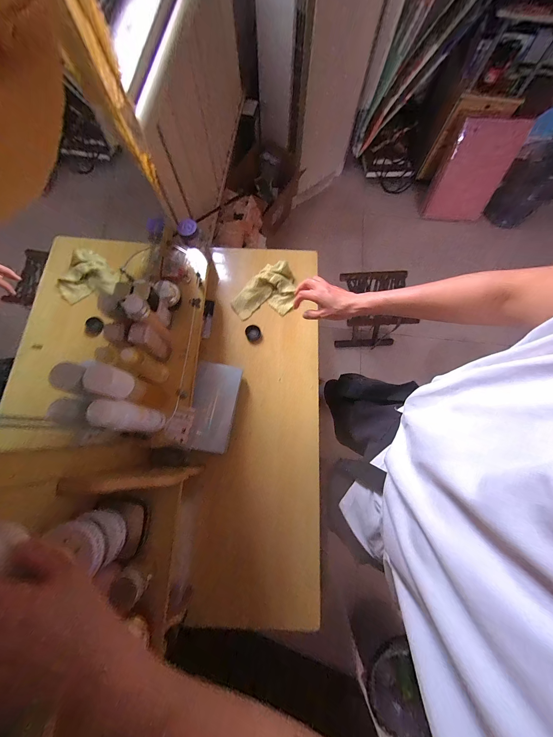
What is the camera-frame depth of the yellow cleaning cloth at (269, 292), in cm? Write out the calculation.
Opposite edges: (231, 302), (294, 301)
Actual size across the line of sight ≈ 16.2 cm
Apparent size = sqrt((294 - 231)^2 + (302 - 301)^2) = 63 px
Focal length ≈ 260 px
Distance from the camera = focal length * actual size / apparent size = 260 * 16.2 / 63 = 66.9 cm
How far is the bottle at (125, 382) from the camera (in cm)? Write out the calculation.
Opposite edges: (82, 376), (169, 398)
Actual size across the line of sight ≈ 14.7 cm
Apparent size = sqrt((169 - 82)^2 + (398 - 376)^2) = 90 px
Distance from the camera = focal length * actual size / apparent size = 260 * 14.7 / 90 = 42.5 cm
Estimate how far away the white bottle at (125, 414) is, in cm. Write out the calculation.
Opposite edges: (86, 409), (164, 425)
Actual size across the line of sight ≈ 12.7 cm
Apparent size = sqrt((164 - 86)^2 + (425 - 409)^2) = 80 px
Distance from the camera = focal length * actual size / apparent size = 260 * 12.7 / 80 = 41.3 cm
